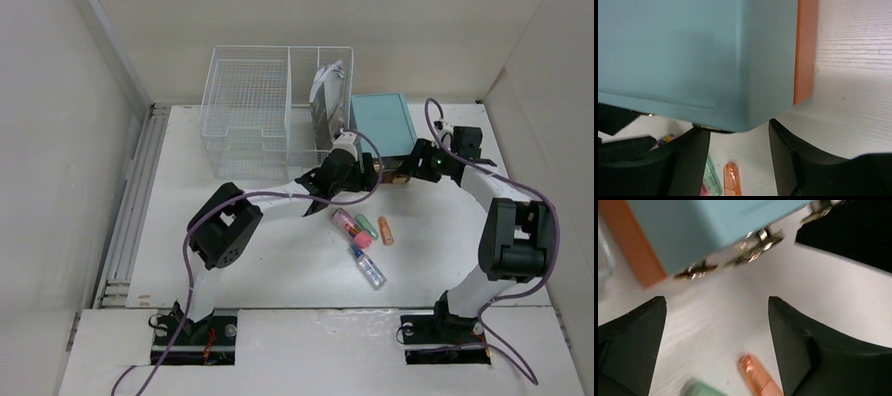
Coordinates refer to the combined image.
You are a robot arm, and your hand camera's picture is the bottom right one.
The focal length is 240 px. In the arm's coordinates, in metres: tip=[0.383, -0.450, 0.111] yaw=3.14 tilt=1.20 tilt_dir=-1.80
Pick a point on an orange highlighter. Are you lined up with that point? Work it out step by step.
Orange highlighter: at (763, 385)
Spot straight below the gripper: (671, 313)
Gap right in the picture ≈ 0.097 m
Gap up in the picture ≈ -0.071 m
Picture right, in the arm's axes = (cos(yaw), sin(yaw)) = (cos(3.14), sin(3.14)) = (-1.000, 0.002)
Picture up, in the arm's axes = (-sin(yaw), cos(yaw)) = (-0.002, -1.000)
Move = gap right · picture right + gap up · picture up = 0.097 · (-1.000, 0.002) + (-0.071) · (-0.002, -1.000) = (-0.097, 0.071) m
Target = tip + move = (0.383, -0.450) + (-0.097, 0.071) = (0.286, -0.379) m
Distance to move = √((-0.097)² + 0.071²) = 0.120 m
Lined up (within 0.02 m)? 0.120 ≥ 0.02, so no
